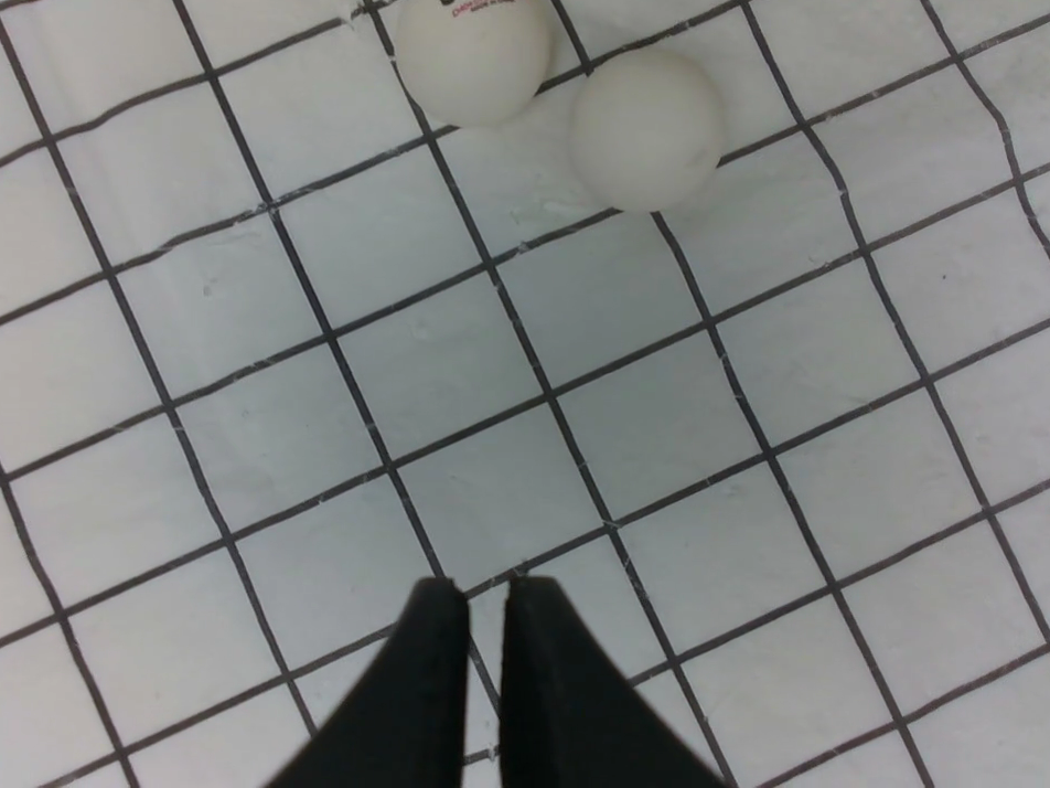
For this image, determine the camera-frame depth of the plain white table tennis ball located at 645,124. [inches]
9.6 inches.
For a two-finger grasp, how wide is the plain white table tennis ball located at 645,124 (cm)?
3.8 centimetres.
